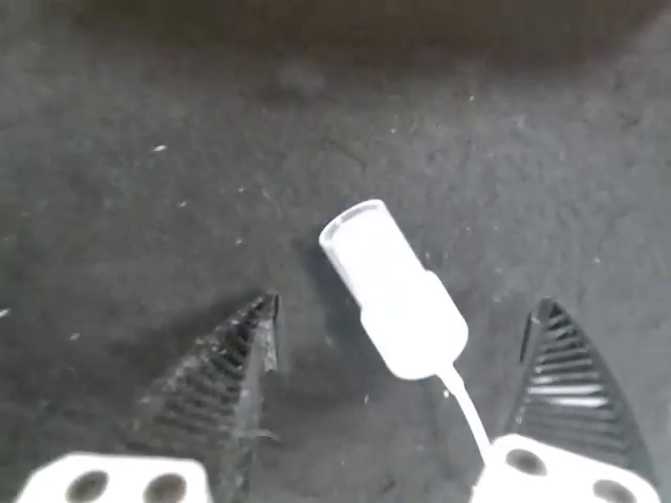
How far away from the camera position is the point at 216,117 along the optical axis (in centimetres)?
11.1

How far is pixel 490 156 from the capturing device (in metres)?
0.125

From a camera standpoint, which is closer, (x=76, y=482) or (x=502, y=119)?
(x=76, y=482)

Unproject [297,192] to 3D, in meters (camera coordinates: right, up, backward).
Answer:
(-0.008, 0.014, -0.120)

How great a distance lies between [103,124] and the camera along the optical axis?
10.8cm

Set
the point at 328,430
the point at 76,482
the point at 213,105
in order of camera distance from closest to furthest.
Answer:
the point at 76,482 < the point at 213,105 < the point at 328,430

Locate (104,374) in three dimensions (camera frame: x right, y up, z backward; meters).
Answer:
(-0.061, -0.035, -0.130)

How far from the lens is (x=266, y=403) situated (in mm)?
141

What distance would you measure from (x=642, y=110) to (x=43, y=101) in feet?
0.490

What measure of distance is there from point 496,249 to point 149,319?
0.319 feet

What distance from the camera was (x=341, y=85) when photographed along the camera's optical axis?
0.368 feet

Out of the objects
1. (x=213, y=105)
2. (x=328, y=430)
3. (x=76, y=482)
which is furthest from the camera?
(x=328, y=430)

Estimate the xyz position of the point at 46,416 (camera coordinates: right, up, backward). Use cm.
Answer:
(-7.8, -4.7, -13.2)

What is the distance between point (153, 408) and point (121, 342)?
0.042 metres

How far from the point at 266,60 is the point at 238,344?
2.56 inches

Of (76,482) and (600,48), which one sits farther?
(600,48)

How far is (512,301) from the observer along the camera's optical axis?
14.3 cm

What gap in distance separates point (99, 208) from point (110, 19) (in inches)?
1.65

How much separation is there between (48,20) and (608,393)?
135 mm

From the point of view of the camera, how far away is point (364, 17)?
0.354 feet

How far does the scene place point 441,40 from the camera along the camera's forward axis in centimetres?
11.2

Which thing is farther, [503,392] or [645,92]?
[503,392]

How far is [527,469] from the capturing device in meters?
0.076
